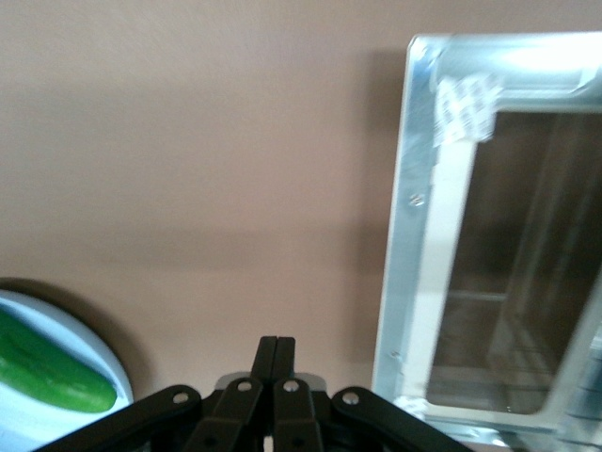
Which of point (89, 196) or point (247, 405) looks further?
point (89, 196)

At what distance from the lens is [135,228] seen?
0.281m

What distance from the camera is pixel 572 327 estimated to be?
0.933 feet

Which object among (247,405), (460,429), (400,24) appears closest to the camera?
(247,405)

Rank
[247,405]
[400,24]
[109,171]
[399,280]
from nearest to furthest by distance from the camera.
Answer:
[247,405] < [400,24] < [399,280] < [109,171]

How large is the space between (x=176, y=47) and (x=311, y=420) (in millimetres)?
224

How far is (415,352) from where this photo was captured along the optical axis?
0.265 m

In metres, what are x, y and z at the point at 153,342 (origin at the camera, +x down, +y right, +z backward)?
(0.106, -0.139, -0.330)

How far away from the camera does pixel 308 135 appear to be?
0.782 feet

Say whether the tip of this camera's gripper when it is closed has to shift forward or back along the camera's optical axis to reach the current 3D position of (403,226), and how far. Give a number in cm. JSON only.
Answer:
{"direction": "forward", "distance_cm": 6.5}

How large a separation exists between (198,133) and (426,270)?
177mm

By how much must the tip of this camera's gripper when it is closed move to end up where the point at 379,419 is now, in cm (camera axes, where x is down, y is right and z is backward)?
(-0.4, 2.9, 6.3)

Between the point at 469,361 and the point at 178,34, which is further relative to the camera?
the point at 469,361

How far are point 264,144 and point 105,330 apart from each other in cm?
23.2

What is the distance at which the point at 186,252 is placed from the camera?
286 mm

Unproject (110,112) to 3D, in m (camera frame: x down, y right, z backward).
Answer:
(-0.077, -0.132, -0.244)

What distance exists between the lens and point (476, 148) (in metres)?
0.232

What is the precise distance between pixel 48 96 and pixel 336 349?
0.952 ft

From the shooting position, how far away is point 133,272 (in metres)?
0.299

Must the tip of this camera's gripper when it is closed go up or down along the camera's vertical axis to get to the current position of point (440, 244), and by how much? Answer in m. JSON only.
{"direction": "up", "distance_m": 0.042}

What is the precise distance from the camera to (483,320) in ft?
0.955

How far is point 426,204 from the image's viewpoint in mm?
214

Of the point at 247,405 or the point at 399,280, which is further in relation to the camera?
the point at 399,280

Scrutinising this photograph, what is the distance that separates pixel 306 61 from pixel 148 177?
138 millimetres

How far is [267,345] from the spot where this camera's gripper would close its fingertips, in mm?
18

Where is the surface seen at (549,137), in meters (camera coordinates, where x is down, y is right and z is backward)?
(-0.056, 0.153, -0.225)

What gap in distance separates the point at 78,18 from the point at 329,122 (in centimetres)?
16.8
